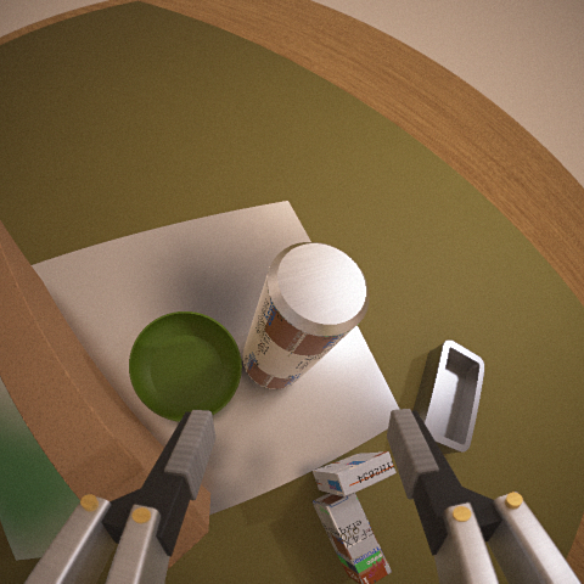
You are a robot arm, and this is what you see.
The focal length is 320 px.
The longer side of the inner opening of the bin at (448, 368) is 9 cm.
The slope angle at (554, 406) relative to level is 0 deg.
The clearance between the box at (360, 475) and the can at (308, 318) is 7 cm.
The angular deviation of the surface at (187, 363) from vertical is 90 deg.
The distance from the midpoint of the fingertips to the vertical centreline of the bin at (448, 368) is 19 cm.
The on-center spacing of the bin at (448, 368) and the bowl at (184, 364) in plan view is 24 cm.
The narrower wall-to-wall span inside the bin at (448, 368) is 4 cm.
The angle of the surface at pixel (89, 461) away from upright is 90 deg.
